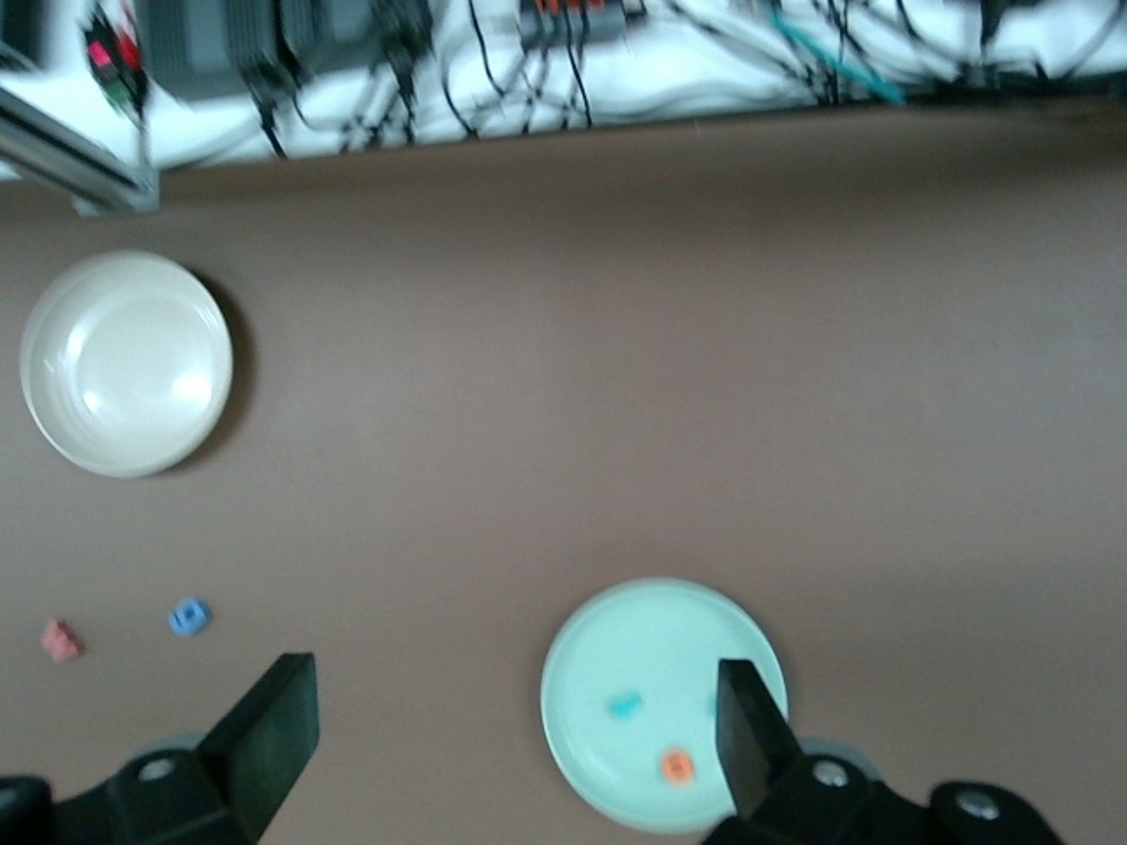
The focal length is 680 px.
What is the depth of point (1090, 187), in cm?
56.3
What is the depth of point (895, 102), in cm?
57.6
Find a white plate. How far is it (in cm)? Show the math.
Position in the image: (127, 342)
Endpoints: (126, 252), (126, 476)
Size in pixels = 476 - 252 = 224 px
True size ~ 20.3 cm
Distance = focal length * true size / size in pixels = 680 * 20.3 / 224 = 61.6 cm
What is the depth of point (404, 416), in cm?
60.7
